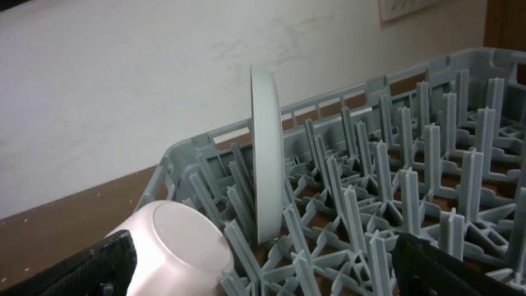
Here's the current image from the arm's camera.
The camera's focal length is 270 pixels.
**Question:** How far should the hand move laterally to line up with the pale round plate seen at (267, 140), in inches?
**Answer:** 0.2 inches right

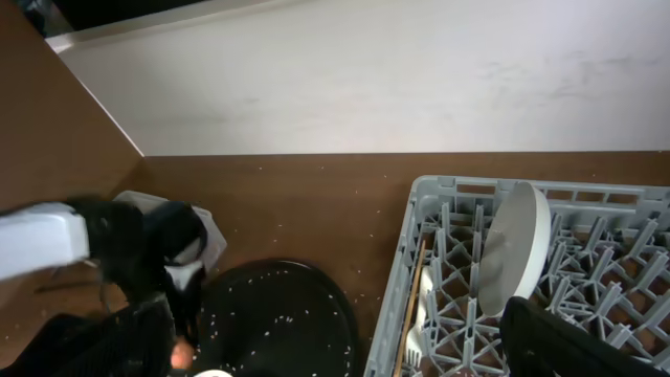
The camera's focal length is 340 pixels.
**Question:** How far should the hand move laterally to line up with the pale round plate seen at (519, 231)?
Options: 9.1 inches left | 9.1 inches right
**Answer:** 9.1 inches right

